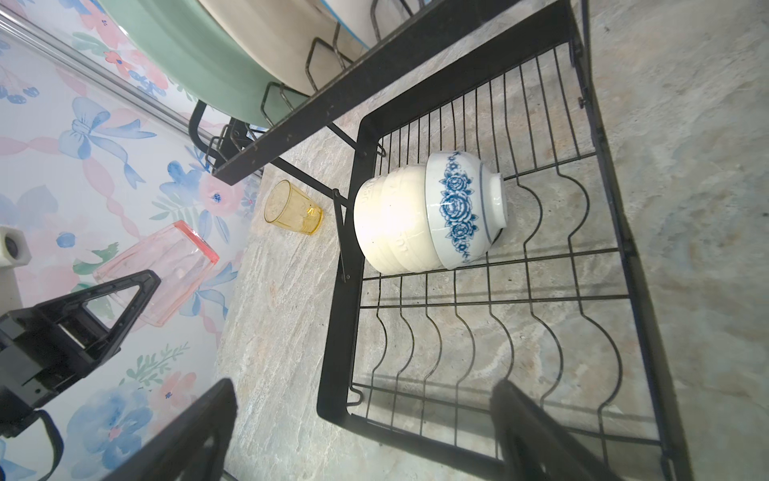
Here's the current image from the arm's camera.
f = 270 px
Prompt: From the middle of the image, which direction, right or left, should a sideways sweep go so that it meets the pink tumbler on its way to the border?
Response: left

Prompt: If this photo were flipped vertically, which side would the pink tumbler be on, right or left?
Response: left

